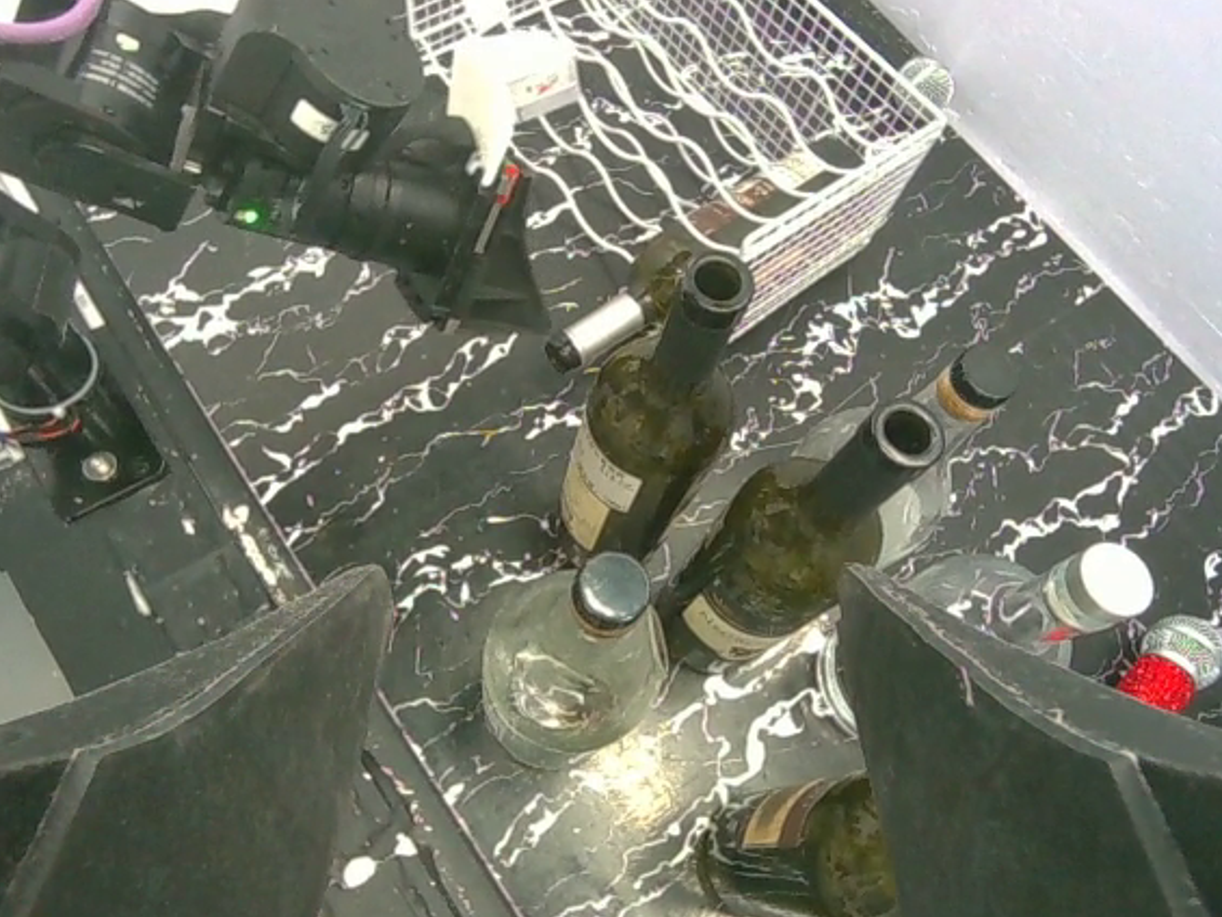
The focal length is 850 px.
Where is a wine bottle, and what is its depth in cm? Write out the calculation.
Position in the image: (658, 412)
Edges: (597, 378), (723, 441)
Apparent size = √((723 − 597)² + (441 − 378)²) = 141 px
Physical size ≈ 6.8 cm
Distance from the camera = focal length × physical size / apparent size = 850 × 6.8 / 141 = 41.0 cm
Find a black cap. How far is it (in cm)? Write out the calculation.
Position in the image: (987, 370)
Edges: (961, 357), (1008, 395)
Apparent size = √((1008 − 961)² + (395 − 357)²) = 60 px
Physical size ≈ 2.6 cm
Distance from the camera = focal length × physical size / apparent size = 850 × 2.6 / 60 = 36.8 cm
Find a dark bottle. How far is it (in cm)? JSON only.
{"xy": [794, 857], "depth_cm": 36.5}
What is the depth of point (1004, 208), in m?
0.775
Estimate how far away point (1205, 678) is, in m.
0.571
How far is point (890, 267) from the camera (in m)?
0.725
